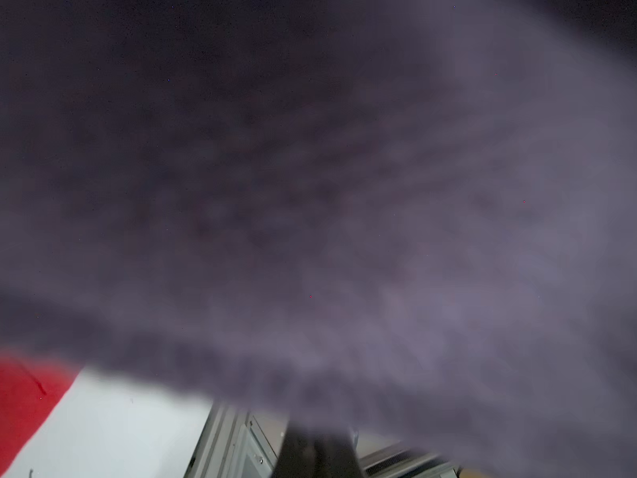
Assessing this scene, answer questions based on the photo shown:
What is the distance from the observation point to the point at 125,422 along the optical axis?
281 millimetres

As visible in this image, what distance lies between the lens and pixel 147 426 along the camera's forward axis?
303mm

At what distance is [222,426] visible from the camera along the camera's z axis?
16.70 inches

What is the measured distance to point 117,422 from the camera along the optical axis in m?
0.273

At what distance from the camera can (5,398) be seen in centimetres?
11.9

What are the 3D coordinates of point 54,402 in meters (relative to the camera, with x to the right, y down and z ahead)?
(-0.145, 0.084, 0.146)

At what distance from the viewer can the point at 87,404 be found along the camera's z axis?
9.93 inches

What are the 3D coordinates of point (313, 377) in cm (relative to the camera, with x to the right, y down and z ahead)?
(-0.2, 3.5, 7.3)

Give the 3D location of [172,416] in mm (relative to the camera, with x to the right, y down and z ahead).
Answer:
(-187, 211, 342)

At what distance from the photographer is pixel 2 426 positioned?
117 millimetres

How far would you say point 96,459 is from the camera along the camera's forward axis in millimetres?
242

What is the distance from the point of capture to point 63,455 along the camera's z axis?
220mm
